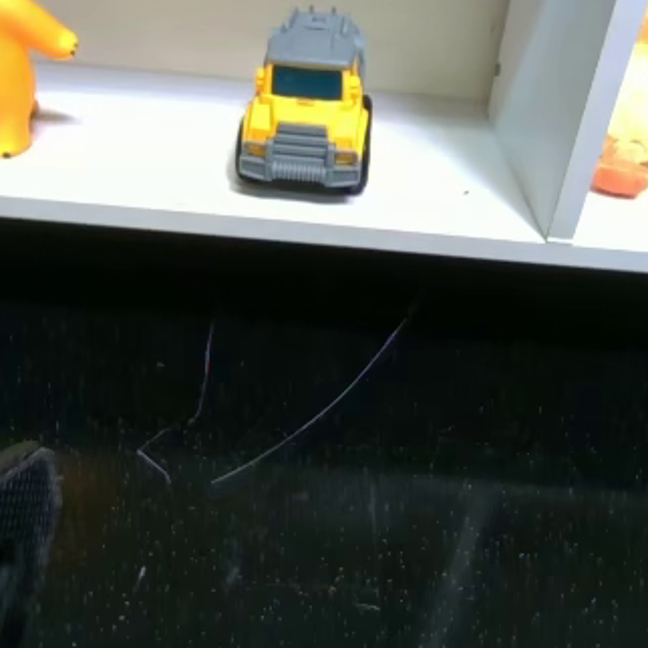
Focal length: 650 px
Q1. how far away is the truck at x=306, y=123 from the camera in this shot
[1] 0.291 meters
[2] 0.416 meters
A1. [1] 0.291 meters

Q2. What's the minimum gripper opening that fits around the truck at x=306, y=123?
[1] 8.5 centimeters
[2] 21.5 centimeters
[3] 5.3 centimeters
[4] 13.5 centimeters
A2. [3] 5.3 centimeters

